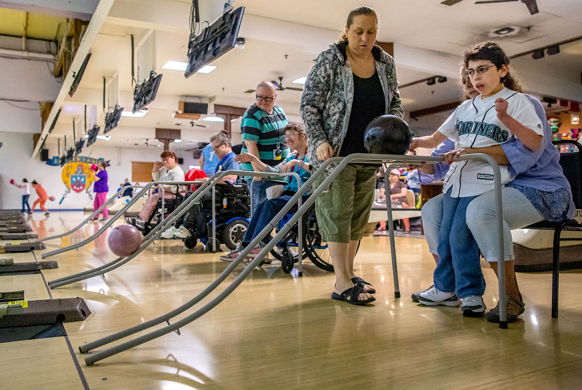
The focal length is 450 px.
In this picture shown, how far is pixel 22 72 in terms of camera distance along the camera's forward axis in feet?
34.5

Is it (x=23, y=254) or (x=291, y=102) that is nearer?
(x=23, y=254)

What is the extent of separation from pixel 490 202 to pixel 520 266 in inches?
63.7

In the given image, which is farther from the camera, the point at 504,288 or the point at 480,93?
the point at 480,93

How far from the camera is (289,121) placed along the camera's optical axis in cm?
1603

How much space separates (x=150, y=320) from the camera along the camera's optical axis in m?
1.44

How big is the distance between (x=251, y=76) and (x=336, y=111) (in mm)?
9065

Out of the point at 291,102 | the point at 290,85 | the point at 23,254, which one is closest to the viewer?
the point at 23,254

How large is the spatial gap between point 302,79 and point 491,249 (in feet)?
31.0

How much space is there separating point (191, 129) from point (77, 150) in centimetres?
504

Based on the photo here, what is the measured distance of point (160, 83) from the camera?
11336mm

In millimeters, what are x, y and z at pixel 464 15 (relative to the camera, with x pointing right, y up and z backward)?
(2703, 2813, -6988)

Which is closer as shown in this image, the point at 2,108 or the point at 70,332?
the point at 70,332

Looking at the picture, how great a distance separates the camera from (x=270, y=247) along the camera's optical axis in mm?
1398

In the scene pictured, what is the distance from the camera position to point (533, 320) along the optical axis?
6.00 feet

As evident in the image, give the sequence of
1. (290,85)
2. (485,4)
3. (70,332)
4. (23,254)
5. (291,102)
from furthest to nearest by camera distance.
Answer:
(291,102), (290,85), (485,4), (23,254), (70,332)

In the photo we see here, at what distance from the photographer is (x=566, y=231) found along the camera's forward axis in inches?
124

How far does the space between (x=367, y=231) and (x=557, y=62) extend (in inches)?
248

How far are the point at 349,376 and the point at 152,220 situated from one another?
6.96 m

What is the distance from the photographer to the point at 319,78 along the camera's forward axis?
7.13 feet

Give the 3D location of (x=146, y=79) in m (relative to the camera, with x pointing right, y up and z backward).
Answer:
(-2.54, 2.02, -7.84)

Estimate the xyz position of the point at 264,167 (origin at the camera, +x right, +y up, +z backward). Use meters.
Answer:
(-0.19, 0.20, -3.26)

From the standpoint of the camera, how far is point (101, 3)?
5520mm
